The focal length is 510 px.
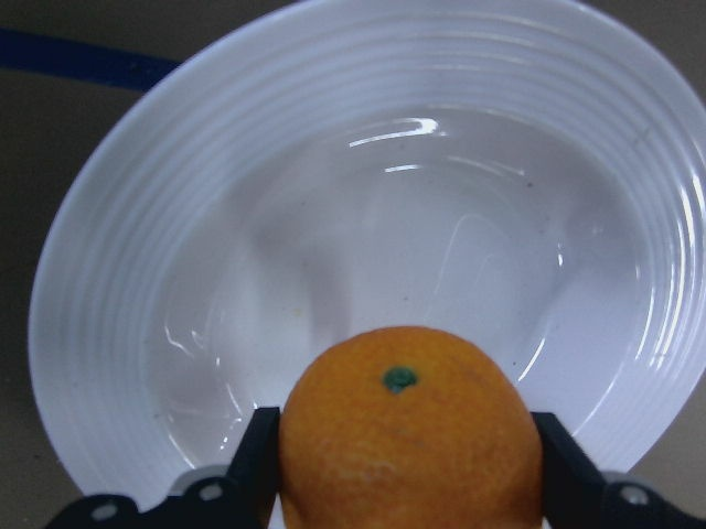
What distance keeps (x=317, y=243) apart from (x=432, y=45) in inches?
2.68

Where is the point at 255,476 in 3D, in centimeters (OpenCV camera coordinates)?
(-2.3, 4.8, 11.6)

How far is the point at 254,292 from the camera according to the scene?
16.5 cm

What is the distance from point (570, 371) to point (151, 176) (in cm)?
16.4

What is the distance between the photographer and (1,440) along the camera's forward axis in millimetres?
185

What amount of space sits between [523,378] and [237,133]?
148 mm

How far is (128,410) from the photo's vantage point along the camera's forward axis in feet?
0.50

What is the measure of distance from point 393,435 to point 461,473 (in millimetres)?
17

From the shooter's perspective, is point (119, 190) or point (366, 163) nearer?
point (119, 190)

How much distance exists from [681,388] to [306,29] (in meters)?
0.18

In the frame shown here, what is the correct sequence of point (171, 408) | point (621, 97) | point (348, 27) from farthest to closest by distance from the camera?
point (171, 408) → point (621, 97) → point (348, 27)

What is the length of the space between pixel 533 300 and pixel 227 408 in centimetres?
11.6

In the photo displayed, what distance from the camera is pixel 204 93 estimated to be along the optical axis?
111 mm

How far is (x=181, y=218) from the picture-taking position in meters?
0.13

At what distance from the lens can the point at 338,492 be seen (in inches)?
4.46

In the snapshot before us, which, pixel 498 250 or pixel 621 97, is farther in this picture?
pixel 498 250

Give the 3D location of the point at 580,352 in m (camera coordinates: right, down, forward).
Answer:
(0.085, 0.032, 0.193)

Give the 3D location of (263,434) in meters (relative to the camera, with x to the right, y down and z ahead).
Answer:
(-0.024, 0.044, 0.134)

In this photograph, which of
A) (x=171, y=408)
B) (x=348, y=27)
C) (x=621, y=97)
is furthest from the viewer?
(x=171, y=408)

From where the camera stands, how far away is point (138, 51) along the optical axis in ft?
0.45

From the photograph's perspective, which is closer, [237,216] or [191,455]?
[237,216]

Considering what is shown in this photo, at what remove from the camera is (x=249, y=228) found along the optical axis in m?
0.15

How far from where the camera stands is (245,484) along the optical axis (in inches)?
4.44
